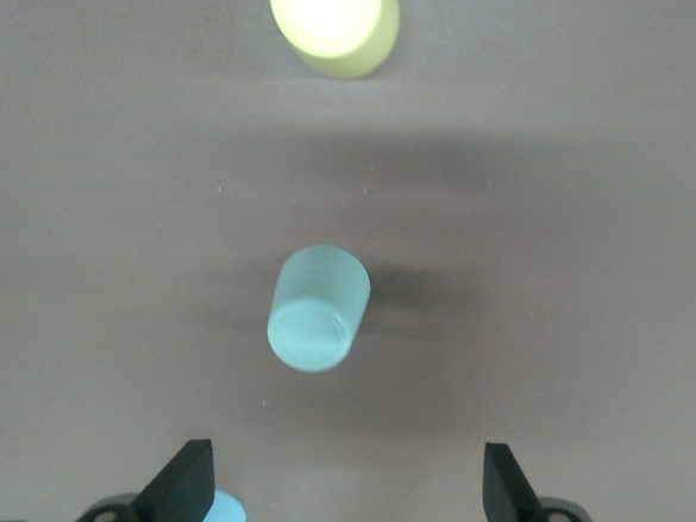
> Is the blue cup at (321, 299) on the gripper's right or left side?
left
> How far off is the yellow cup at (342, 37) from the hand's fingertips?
200 mm
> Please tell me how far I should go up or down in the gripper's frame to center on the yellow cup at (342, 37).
up by 177 mm
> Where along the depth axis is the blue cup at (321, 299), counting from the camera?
302 mm
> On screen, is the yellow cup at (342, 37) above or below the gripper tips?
above
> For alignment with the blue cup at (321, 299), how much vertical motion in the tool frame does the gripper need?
up by 35 mm
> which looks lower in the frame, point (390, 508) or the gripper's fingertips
point (390, 508)
